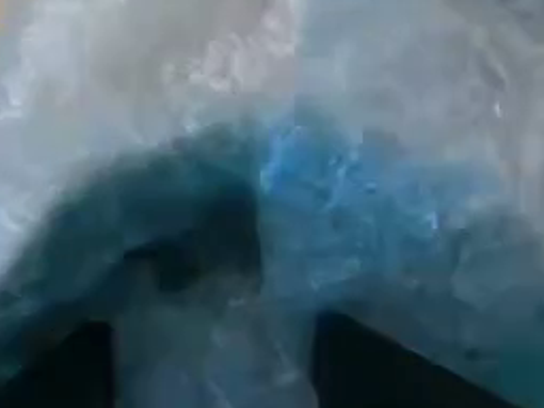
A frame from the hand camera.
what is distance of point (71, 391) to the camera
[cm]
7.3
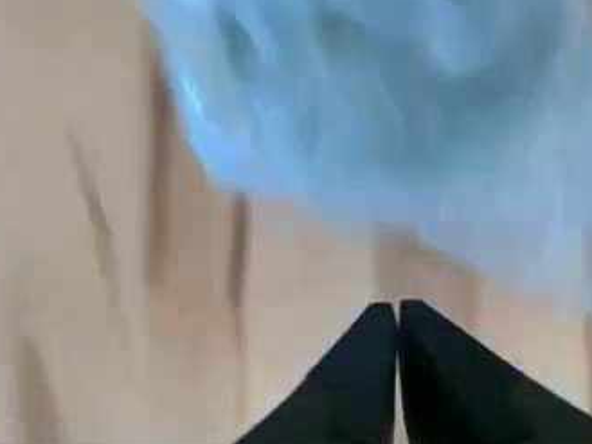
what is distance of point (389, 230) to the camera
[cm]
23.0
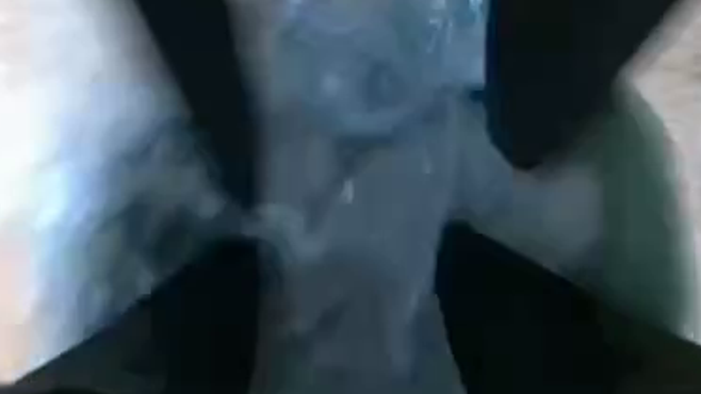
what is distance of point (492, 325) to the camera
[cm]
8.6
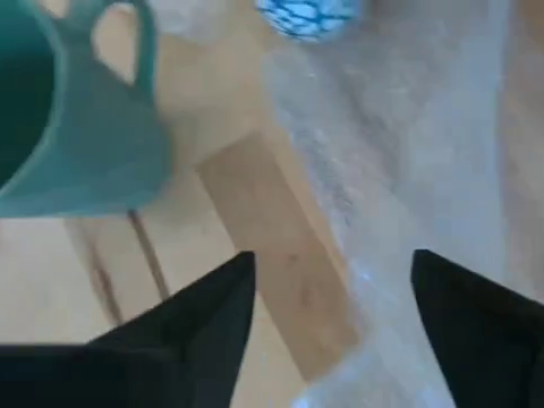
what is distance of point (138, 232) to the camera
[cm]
22.7
